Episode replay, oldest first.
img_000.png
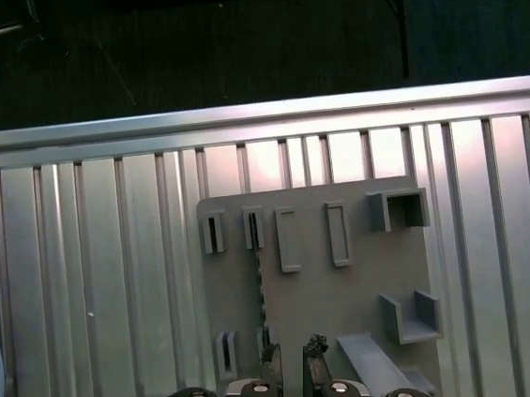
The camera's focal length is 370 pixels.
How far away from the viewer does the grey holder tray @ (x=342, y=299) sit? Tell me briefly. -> Somewhere near 34.2 cm.
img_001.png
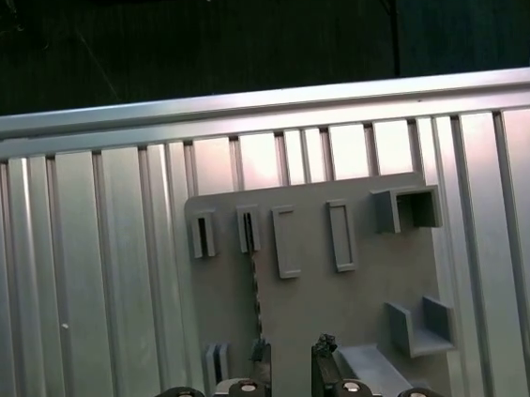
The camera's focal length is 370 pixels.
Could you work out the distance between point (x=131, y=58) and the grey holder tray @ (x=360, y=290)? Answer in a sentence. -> They're about 108.8 cm apart.
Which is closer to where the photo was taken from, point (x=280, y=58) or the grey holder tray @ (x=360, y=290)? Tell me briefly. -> the grey holder tray @ (x=360, y=290)
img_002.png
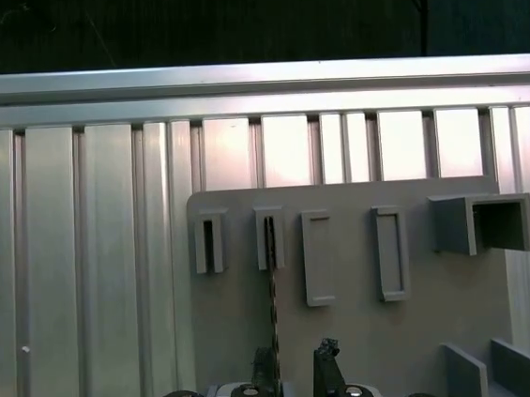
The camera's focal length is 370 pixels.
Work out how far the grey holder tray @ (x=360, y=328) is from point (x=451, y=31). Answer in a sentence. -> It comes to 116.6 cm.
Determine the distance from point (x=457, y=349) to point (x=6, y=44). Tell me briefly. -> 131.2 cm
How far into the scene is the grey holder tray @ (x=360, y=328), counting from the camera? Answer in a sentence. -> The grey holder tray @ (x=360, y=328) sits about 23.8 cm away.
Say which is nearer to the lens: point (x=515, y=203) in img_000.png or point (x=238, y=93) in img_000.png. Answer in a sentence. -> That would be point (x=515, y=203) in img_000.png.
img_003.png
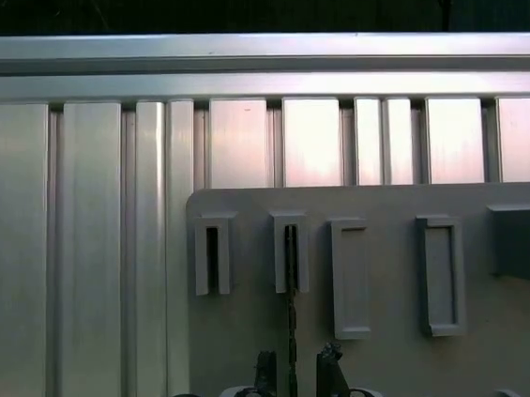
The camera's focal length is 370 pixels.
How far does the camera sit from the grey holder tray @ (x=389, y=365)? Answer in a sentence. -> I'd estimate 19.0 cm.
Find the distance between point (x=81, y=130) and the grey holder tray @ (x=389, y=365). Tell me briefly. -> About 20.4 cm, straight-line.
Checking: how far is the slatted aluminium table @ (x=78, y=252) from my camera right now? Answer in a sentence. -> That's 19.5 cm.
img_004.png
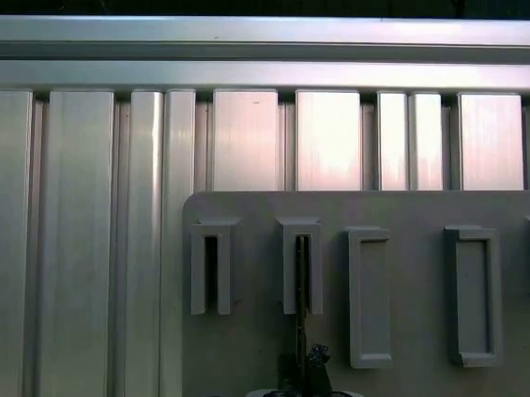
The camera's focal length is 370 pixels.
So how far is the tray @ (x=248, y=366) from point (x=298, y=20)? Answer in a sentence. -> The distance is about 16.4 cm.
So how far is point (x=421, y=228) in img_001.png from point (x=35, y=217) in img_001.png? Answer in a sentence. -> I get 33.1 cm.
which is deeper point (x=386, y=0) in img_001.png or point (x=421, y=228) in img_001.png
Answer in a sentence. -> It would be point (x=386, y=0) in img_001.png.
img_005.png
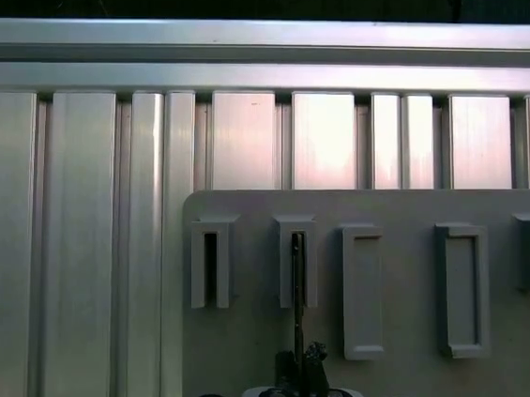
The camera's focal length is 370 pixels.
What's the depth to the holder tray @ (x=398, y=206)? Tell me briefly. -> About 17.7 cm from the camera.
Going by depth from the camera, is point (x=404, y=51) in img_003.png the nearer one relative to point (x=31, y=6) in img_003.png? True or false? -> true
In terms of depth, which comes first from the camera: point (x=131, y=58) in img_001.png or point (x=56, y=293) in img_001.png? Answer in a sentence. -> Point (x=56, y=293) in img_001.png sits closer.
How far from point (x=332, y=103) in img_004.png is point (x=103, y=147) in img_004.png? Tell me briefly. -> Close to 11.1 cm.
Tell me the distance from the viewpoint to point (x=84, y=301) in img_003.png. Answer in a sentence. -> That's 19.4 cm.
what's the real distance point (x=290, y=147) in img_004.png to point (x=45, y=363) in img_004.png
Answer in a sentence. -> I'd say 15.3 cm.
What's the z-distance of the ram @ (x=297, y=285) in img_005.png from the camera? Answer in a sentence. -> The camera is 15.2 cm from the ram @ (x=297, y=285) in img_005.png.
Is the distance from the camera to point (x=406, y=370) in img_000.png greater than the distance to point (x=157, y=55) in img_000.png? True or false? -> false
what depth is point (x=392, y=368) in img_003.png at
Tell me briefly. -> Estimated at 19.0 cm.
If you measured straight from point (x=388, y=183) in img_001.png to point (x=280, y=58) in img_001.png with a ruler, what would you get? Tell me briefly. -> Roughly 94.0 cm.
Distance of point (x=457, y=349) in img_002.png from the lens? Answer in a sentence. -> Its depth is about 22.7 cm.
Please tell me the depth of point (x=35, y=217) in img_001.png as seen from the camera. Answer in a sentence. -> I'd estimate 31.4 cm.
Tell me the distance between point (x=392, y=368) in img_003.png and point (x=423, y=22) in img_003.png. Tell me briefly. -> Just about 110.6 cm.
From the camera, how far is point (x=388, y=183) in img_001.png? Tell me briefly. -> Roughly 32.1 cm from the viewpoint.
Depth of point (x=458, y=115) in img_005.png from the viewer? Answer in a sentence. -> It's 18.6 cm away.
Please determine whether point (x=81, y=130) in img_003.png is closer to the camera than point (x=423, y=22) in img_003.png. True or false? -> true
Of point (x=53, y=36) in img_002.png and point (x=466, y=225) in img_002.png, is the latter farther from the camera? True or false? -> false
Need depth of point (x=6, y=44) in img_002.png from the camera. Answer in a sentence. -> It's about 106.0 cm away.
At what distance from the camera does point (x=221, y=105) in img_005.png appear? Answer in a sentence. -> I'd estimate 18.4 cm.
